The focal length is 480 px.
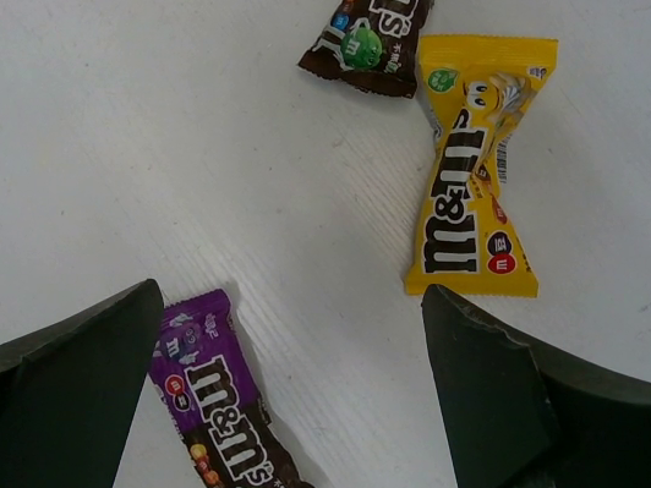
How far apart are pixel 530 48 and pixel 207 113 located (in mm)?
170

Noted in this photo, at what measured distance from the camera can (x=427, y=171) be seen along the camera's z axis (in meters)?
0.260

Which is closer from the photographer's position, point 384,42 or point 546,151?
point 384,42

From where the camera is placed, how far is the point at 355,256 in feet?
0.865

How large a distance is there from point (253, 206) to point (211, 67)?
82mm

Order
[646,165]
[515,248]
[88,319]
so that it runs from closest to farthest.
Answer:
[88,319]
[515,248]
[646,165]

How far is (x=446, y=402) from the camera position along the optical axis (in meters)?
0.129

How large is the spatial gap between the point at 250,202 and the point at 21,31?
0.170 metres

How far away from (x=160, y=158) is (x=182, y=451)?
0.552 ft

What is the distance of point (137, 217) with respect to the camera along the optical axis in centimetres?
27.0

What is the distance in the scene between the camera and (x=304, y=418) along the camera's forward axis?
26.7 cm

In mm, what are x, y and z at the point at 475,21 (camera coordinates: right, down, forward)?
(80, -120, 257)

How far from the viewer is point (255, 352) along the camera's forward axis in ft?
0.878

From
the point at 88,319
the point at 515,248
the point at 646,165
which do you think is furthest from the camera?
the point at 646,165

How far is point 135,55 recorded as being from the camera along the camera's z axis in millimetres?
268

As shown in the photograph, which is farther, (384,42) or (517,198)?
(517,198)

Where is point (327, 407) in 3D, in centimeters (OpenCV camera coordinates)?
(0.1, 9.1, 26.6)

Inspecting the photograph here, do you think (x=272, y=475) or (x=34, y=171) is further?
(x=34, y=171)

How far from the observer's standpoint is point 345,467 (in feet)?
0.873

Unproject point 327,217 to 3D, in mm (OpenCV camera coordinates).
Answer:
(1, -15, 264)

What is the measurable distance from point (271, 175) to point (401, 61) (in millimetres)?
90

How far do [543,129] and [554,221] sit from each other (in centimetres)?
5.0

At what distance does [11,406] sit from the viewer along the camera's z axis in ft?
0.247
